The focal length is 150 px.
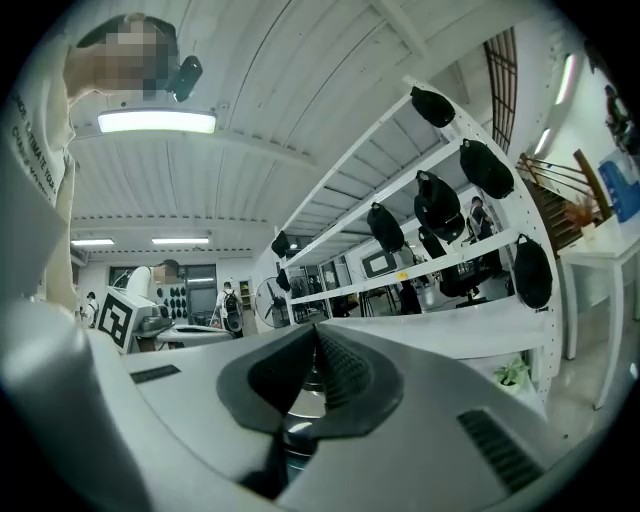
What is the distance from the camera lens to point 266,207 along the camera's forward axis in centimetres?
301.7

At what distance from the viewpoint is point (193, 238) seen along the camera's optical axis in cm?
267.8

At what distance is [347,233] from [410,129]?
0.90 m

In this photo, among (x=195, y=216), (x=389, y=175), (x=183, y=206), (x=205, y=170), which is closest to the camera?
(x=389, y=175)

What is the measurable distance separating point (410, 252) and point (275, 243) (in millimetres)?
1406

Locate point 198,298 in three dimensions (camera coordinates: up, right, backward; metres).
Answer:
(-1.361, -3.423, -3.625)

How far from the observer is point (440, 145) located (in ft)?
2.85

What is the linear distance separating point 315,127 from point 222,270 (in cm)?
443.6

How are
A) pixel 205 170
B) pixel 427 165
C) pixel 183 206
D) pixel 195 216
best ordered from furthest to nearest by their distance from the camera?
1. pixel 195 216
2. pixel 183 206
3. pixel 205 170
4. pixel 427 165

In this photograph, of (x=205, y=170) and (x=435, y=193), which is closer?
(x=435, y=193)

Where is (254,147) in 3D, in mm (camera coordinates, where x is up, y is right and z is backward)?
(1209, -723, -1482)

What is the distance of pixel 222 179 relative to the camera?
1998mm

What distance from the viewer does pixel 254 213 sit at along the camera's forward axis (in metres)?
3.11

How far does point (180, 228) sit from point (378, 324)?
3.72m

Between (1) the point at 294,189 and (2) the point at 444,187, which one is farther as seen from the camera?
(1) the point at 294,189

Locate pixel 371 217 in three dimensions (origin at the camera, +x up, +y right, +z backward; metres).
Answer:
(0.170, 0.272, -0.720)

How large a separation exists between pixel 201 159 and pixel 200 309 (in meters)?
3.95

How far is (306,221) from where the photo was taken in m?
1.77

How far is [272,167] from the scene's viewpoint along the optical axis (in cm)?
207.6

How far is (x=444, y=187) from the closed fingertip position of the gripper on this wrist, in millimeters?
662

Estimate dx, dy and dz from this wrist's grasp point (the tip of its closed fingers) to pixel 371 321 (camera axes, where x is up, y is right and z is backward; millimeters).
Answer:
(-626, 537, -1237)

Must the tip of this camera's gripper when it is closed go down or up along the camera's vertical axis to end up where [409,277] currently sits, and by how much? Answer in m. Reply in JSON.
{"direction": "down", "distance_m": 0.070}

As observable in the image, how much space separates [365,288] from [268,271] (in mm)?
4069

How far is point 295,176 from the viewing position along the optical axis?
2369 mm

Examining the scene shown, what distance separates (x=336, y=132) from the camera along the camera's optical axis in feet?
5.63

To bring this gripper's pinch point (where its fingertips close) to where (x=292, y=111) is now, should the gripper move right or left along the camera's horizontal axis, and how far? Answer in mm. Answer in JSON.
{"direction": "left", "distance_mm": 268}

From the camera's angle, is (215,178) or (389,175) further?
(215,178)
